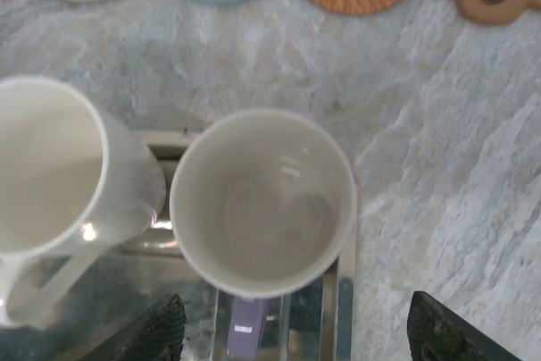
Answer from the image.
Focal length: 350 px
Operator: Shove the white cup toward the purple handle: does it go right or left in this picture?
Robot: right
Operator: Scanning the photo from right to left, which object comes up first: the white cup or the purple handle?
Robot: the purple handle
